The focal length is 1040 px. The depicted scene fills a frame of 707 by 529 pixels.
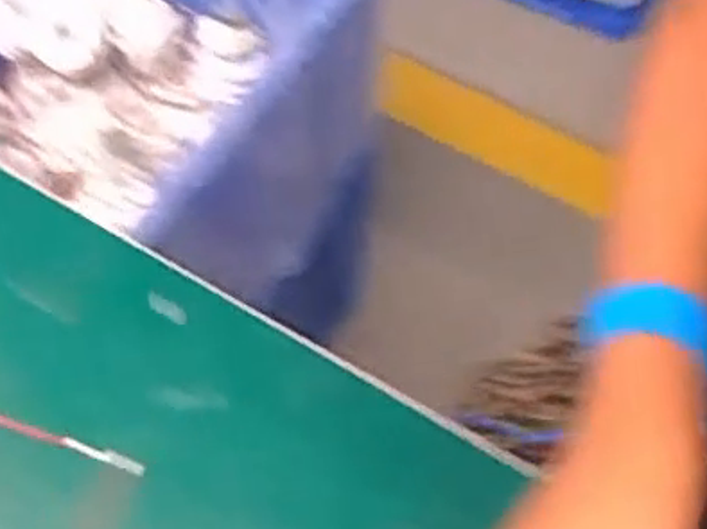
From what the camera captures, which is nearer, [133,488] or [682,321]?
[682,321]

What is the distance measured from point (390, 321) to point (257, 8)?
50.6cm

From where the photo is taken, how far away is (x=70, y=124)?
1.01 m

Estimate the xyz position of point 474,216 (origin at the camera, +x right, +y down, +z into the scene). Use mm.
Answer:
(153, -61, 1333)

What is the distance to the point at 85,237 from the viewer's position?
19.24 inches

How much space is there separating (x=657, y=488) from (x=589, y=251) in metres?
1.04

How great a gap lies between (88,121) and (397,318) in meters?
0.48

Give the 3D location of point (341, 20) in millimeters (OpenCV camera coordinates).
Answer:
(-9, -186, 805)

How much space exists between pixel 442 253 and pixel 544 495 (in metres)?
1.01

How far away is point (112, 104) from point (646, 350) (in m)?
0.78

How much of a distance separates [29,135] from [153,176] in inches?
5.48

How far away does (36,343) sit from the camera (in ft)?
1.50

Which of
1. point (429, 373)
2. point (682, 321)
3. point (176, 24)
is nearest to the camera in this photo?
point (682, 321)

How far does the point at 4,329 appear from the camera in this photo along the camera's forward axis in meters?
0.46

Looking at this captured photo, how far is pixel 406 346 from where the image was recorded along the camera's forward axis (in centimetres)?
130.9

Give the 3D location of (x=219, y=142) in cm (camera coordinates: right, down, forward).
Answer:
(-9.6, -8.7, 74.1)

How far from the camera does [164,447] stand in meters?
0.44

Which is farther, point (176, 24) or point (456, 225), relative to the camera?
point (456, 225)

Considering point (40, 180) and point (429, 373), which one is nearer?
point (40, 180)

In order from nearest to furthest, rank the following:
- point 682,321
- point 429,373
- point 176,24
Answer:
point 682,321
point 176,24
point 429,373

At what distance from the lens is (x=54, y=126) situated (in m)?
1.02

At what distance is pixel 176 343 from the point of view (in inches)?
18.18

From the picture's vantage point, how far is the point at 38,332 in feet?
1.51
